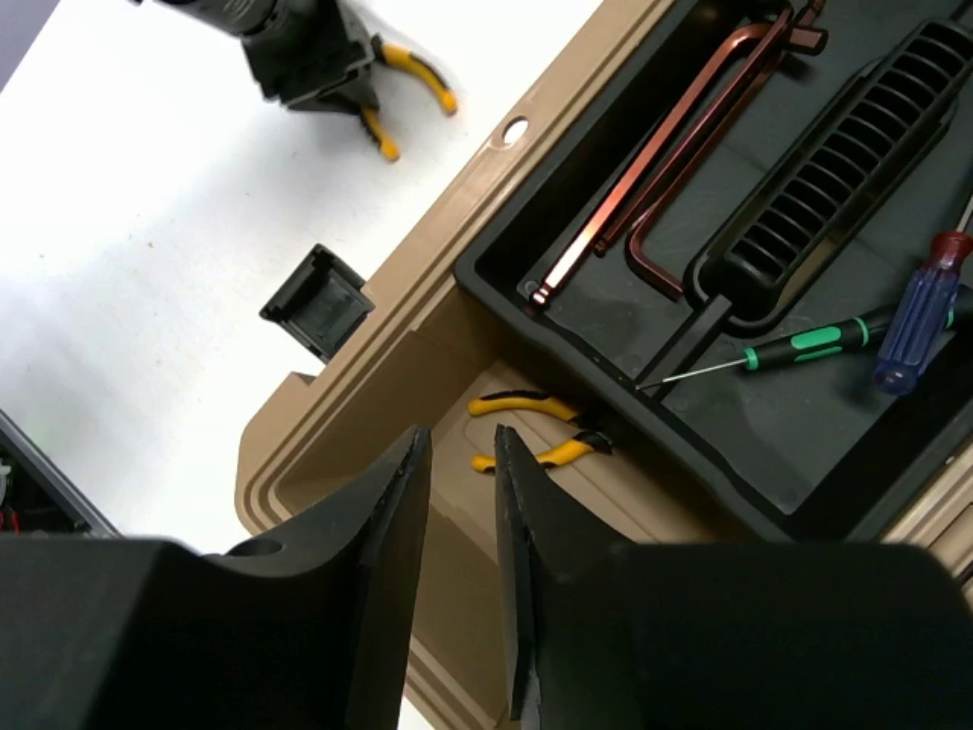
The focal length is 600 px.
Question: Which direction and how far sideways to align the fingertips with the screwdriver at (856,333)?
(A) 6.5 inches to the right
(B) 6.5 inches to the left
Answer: (A)

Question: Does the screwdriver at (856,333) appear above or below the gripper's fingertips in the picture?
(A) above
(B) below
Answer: (A)

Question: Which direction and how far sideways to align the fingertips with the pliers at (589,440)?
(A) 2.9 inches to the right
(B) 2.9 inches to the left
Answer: (A)

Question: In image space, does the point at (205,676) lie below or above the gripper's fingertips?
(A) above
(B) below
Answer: (B)

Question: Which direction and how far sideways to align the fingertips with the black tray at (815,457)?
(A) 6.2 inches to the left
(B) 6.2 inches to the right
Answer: (B)

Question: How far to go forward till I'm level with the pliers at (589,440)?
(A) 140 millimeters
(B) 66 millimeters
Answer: (A)

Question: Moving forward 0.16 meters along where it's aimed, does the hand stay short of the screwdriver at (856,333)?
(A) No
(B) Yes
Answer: (A)

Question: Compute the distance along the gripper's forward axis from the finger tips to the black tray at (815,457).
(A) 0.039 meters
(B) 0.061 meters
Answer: (B)

